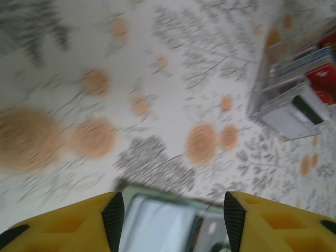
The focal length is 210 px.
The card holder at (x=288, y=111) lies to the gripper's right.
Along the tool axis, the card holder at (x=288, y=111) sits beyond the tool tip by 15cm.
